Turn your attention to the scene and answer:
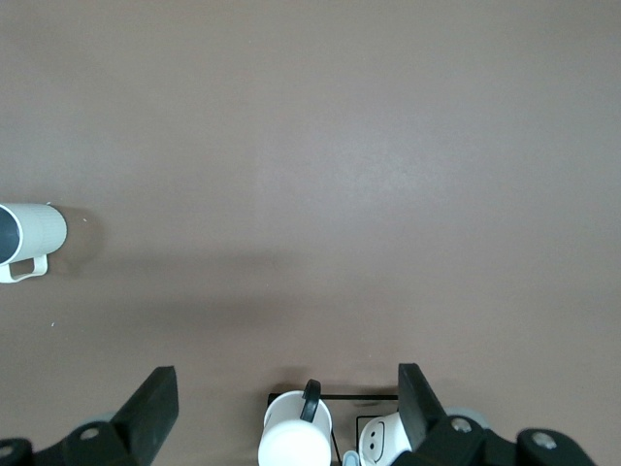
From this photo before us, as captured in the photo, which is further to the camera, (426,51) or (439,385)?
(439,385)

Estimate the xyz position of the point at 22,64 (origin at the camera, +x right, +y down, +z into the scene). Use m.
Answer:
(-0.428, -0.251, 0.550)

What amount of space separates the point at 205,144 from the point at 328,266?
261 millimetres

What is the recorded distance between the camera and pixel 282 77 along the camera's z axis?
551 mm

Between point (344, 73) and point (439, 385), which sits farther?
point (439, 385)

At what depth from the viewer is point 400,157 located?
561 millimetres

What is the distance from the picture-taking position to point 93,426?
0.344 feet

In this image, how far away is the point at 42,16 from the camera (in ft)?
1.786

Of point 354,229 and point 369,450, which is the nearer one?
point 369,450

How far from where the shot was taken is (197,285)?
0.579 m

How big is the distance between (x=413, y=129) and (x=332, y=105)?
12.6 cm

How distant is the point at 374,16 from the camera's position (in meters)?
0.543

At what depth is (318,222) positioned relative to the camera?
1.870 ft

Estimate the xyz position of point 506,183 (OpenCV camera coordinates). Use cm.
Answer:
(29.3, -7.6, 56.4)

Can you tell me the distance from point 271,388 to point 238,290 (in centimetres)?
16.5

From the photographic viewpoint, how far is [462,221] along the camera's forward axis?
0.569 meters

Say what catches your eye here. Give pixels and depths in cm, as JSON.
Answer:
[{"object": "cup", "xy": [29, 238], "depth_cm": 48.4}]

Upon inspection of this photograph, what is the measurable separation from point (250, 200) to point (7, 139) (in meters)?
0.378
